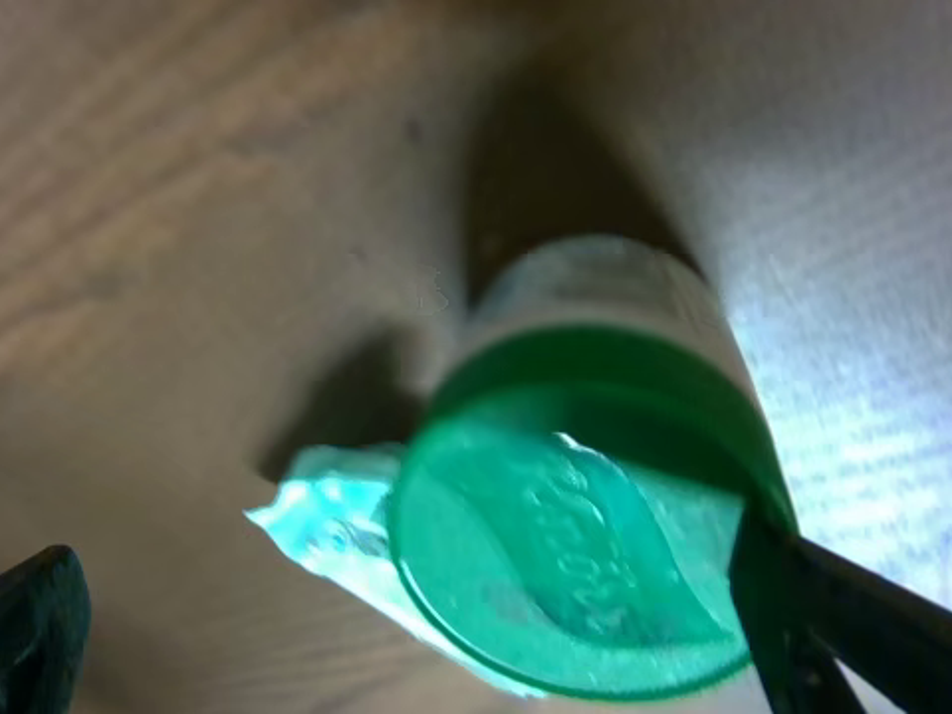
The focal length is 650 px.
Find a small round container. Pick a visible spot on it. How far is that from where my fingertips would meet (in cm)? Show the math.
Where the fingertips would meet: pixel (393, 590), depth ≈ 9.5 cm
Small round container: pixel (588, 469), depth ≈ 9.5 cm
Ahead = object depth − fingertip depth = 9.5 − 9.5 = 0.0 cm
Right of the fingertips ≈ 2.9 cm
Down from the fingertips ≈ -1.8 cm
Total distance = √(ahead² + right² + down²) = √(0.0² + 2.9² + (-1.8)²) = 3.4 cm
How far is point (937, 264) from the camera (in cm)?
14.3
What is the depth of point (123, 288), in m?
0.22
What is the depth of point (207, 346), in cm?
21.6
